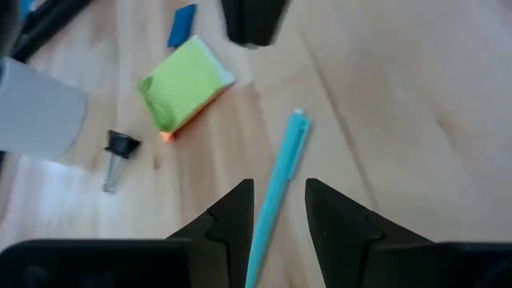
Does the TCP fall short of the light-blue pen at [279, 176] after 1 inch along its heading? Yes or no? Yes
